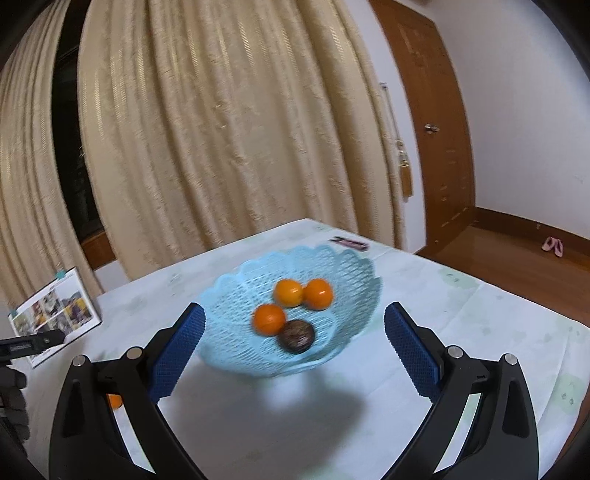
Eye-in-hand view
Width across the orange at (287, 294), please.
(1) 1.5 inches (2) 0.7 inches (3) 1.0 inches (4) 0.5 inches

(1)

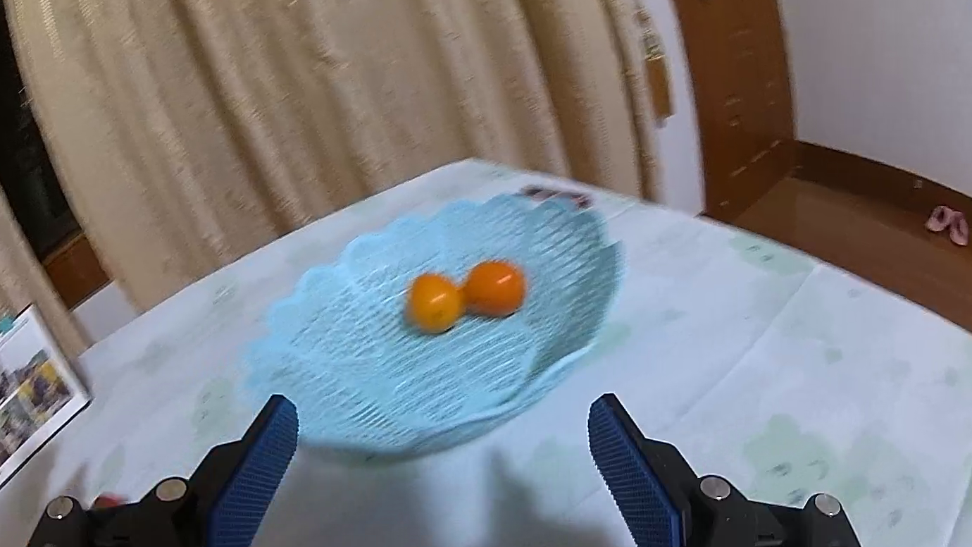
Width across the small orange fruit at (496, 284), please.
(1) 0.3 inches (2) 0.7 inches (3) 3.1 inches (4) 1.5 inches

(4)

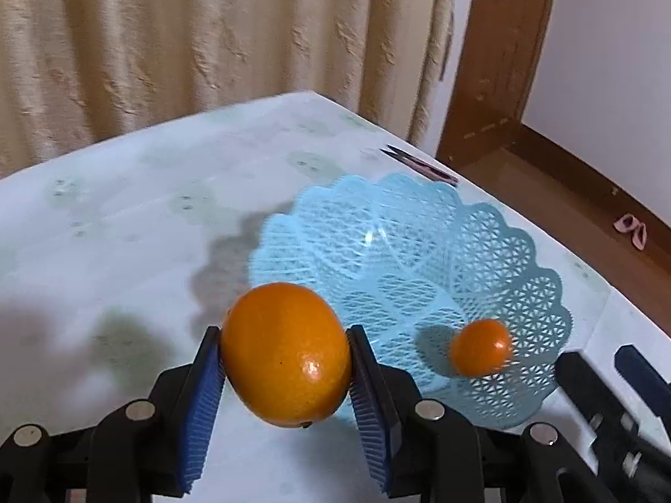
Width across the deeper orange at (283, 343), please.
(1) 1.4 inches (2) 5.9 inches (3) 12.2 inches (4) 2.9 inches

(1)

